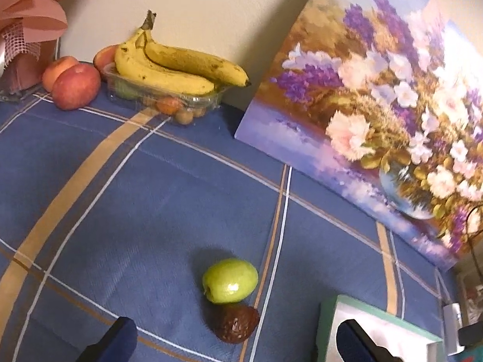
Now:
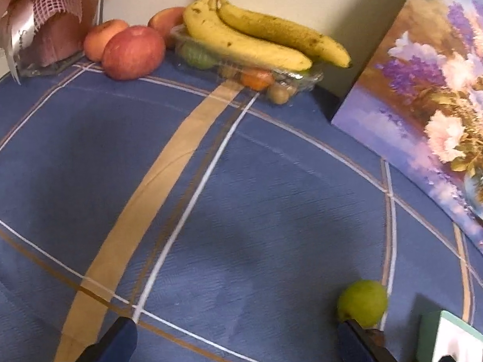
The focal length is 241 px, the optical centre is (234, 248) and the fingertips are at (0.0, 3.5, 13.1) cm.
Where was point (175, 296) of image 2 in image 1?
[71, 265]
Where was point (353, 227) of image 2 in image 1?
[234, 220]
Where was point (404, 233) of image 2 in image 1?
[298, 226]
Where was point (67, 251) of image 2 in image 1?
[10, 233]
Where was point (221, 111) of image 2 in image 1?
[131, 133]
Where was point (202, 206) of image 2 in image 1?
[101, 204]
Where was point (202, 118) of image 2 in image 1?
[115, 139]
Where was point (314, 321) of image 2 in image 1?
[185, 296]
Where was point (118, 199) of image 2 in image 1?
[48, 198]
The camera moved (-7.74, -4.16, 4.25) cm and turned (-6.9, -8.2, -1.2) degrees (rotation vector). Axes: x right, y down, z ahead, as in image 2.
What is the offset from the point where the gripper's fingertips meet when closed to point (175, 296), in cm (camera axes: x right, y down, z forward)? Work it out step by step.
Same point in image 1: (71, 265)
Lens distortion: noticeable, but triangulation still works here
With the camera's turn undone = (71, 265) rotated by (6.9, 8.2, 1.2) degrees = (117, 233)
Parallax in y = 233 - 296 = -63 px
Pixels from centre = 233 - 248 = -15 px
Depth = (focal length * move down - pixels from centre * move ahead) / parallax = (241 * (-4.16) - (-15) * 4.25) / (-63) = (-1002.56 - (-63.75)) / (-63) = -938.81 / (-63) = 14.9 cm
Right of the camera: about -3.8 cm
Down from the camera: about 3.1 cm
Offset = (right, down, depth) - fingertips = (-3.8, 3.1, 14.9) - (0.0, 3.5, 13.1) = (-3.8, -0.4, 1.8) cm
If I closed now, would that point be between the fingertips? no
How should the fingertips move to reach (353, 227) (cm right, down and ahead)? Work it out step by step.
Same point in image 1: (234, 220)
Lens distortion: too large to triangulate
Estimated depth: about 21.2 cm
Right of the camera: about 11.5 cm
Down from the camera: about -2.0 cm
Offset = (right, down, depth) - fingertips = (11.5, -2.0, 21.2) - (0.0, 3.5, 13.1) = (11.5, -5.5, 8.1) cm
If I closed now, would that point be between the fingertips? no
